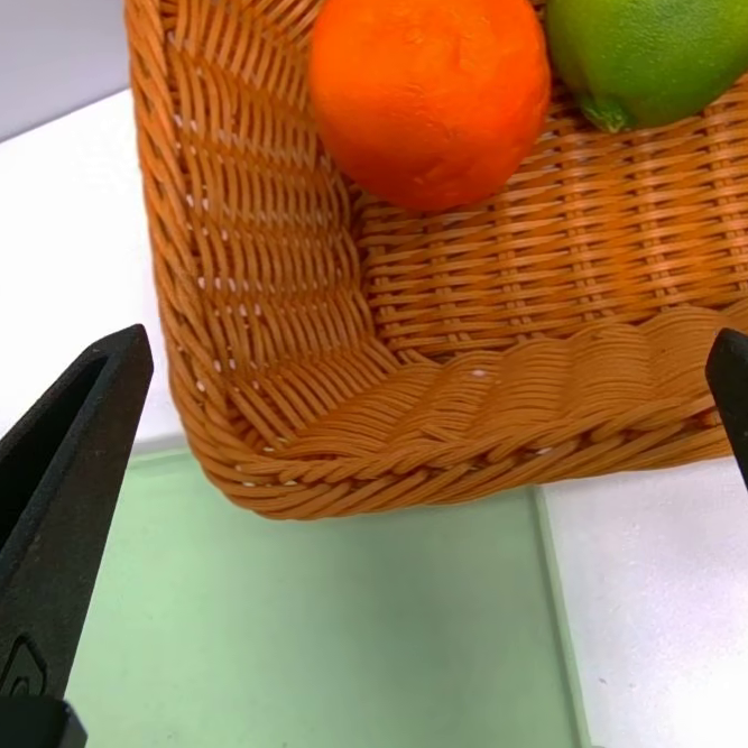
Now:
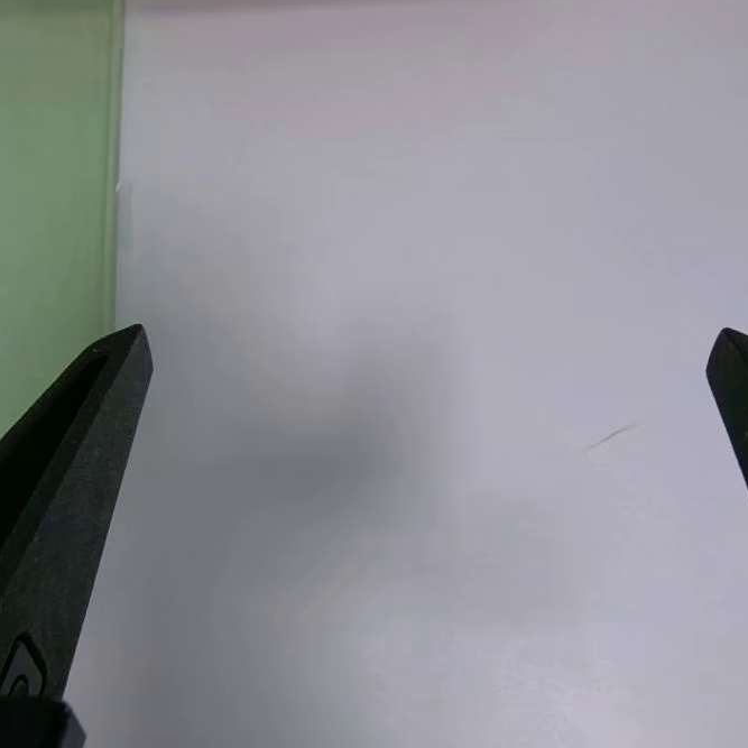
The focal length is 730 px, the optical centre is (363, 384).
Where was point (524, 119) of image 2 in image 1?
out of view
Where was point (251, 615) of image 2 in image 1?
out of view
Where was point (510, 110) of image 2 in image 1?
out of view
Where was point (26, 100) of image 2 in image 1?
[439, 620]
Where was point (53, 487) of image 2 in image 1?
on the gripper
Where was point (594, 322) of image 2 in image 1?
out of view
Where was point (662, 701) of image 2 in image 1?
out of view
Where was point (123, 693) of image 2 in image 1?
out of view
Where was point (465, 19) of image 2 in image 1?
out of view
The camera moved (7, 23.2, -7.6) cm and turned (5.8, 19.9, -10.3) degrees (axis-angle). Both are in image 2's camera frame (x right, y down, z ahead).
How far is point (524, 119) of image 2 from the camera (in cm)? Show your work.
Match in image 1: out of view, so can't triangulate
Depth by eye ≈ 32.3 cm
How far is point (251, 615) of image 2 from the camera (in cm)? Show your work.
Match in image 1: out of view, so can't triangulate
Depth by eye ≈ 27.7 cm
